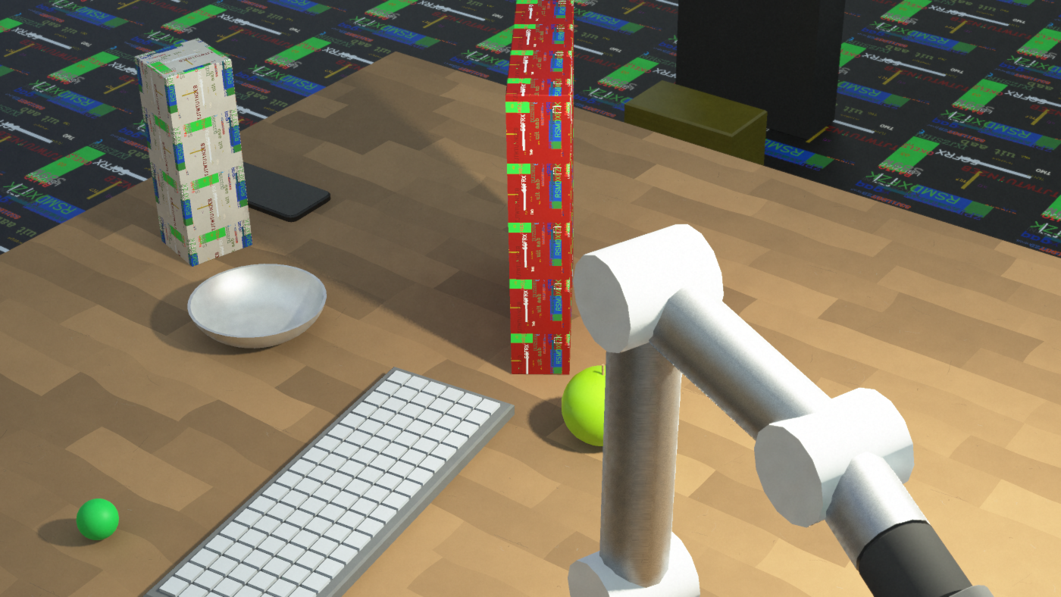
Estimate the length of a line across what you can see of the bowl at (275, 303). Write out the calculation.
Actual size ~ 13.2 cm
Opposite edges: (188, 311), (325, 300)
Size in pixels = sqrt((325 - 188)**2 + (311 - 300)**2) = 137 px
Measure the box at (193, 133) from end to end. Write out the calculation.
Actual size ~ 22.6 cm
Opposite edges: (180, 43), (212, 258)
Size in pixels = sqrt((212 - 180)**2 + (258 - 43)**2) = 217 px
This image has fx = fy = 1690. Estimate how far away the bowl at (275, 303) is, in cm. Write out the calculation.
Distance from the camera = focal length * actual size / size in pixels = 1690 * 13.2 / 137 = 162.8 cm
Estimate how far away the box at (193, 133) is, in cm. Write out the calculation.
Distance from the camera = focal length * actual size / size in pixels = 1690 * 22.6 / 217 = 176.0 cm
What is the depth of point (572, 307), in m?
1.691
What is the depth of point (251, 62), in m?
4.125
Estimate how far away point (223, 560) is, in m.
1.350
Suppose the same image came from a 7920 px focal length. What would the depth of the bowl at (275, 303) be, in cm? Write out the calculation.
Distance from the camera = focal length * actual size / size in pixels = 7920 * 13.2 / 137 = 763.1 cm
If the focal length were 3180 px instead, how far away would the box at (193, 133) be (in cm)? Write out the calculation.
Distance from the camera = focal length * actual size / size in pixels = 3180 * 22.6 / 217 = 331.2 cm
